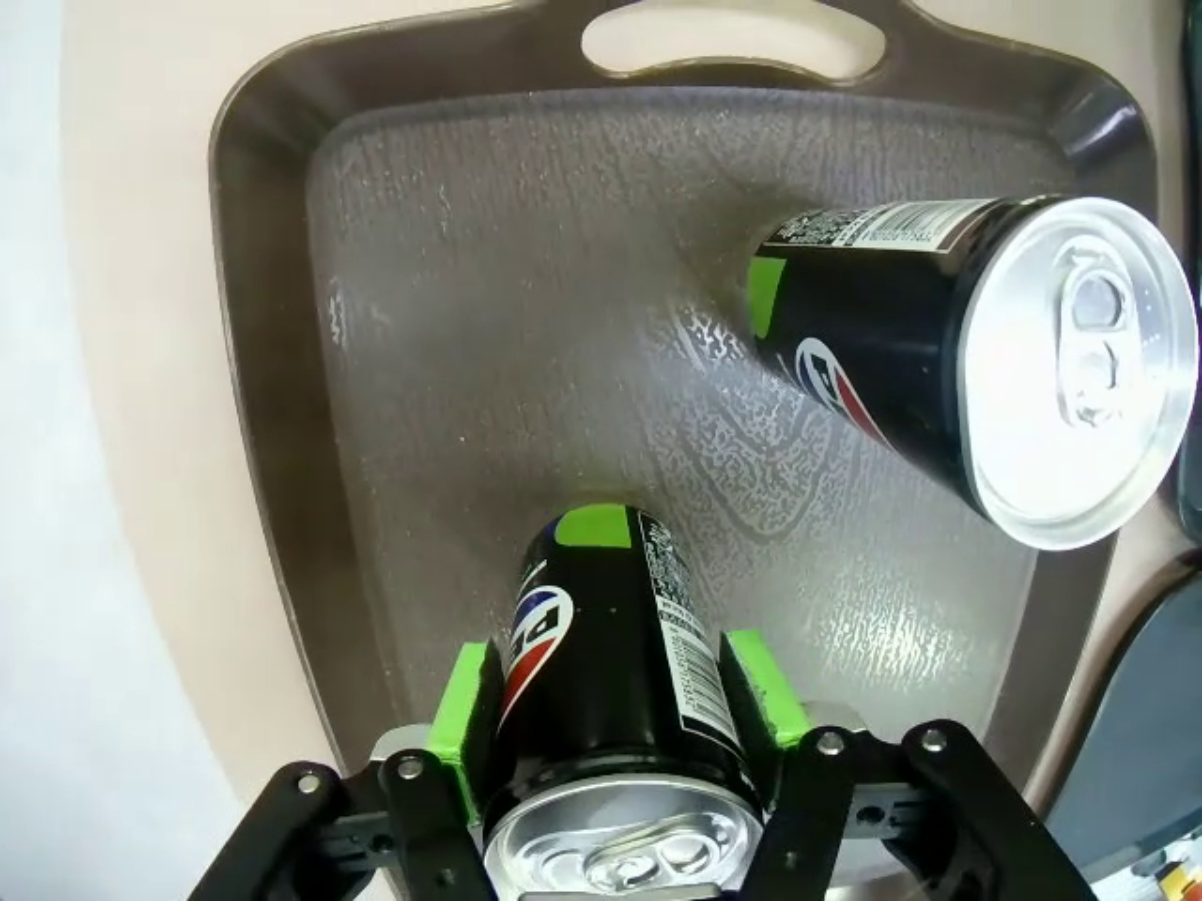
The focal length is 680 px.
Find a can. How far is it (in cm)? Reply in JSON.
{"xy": [624, 793], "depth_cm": 9.7}
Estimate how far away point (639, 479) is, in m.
0.21
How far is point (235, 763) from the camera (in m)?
0.25
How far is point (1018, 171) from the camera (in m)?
0.17
